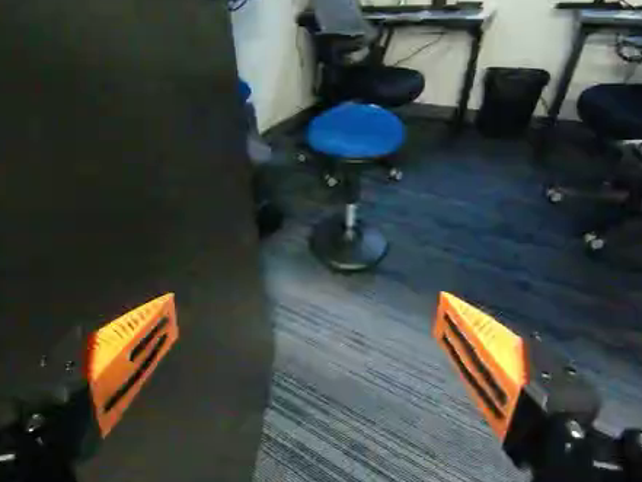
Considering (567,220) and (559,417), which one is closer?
(559,417)

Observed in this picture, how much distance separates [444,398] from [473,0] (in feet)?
8.323

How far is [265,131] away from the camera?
2.496 meters

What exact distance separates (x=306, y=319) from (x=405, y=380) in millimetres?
368

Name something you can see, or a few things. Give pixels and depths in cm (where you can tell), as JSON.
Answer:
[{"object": "waste bin", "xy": [511, 99], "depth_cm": 234.7}, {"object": "blue stool", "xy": [354, 133], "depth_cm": 111.1}, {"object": "dark door", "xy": [38, 150]}]

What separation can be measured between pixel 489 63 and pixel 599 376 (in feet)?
7.303

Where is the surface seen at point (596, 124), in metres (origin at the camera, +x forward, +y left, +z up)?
(1.424, -1.098, 0.469)

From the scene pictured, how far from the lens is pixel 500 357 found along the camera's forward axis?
0.448ft

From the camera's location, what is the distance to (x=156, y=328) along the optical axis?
0.168m

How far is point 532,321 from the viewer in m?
1.224

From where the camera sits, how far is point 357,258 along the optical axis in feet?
4.446

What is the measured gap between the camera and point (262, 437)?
0.909 meters

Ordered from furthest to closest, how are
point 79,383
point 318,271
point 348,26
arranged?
point 348,26
point 318,271
point 79,383

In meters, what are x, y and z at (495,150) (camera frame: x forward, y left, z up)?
(2.293, -1.126, 0.589)

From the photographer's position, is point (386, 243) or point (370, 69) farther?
point (370, 69)

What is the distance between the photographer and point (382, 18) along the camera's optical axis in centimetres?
199.5

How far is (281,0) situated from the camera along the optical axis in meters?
2.208

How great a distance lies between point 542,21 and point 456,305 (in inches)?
111.95
